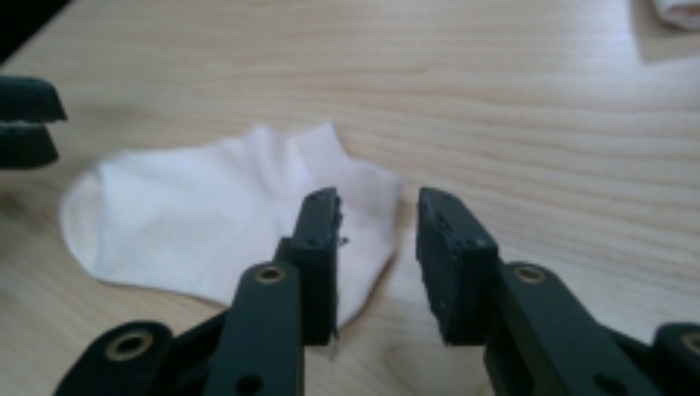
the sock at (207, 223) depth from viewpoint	171 mm
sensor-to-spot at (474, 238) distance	74 mm
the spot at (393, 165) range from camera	153 mm
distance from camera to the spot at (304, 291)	75 mm
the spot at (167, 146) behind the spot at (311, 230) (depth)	135 mm
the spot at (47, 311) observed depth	175 mm
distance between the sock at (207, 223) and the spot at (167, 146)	75 mm
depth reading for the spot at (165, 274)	161 mm
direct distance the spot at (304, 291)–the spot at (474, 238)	37 mm
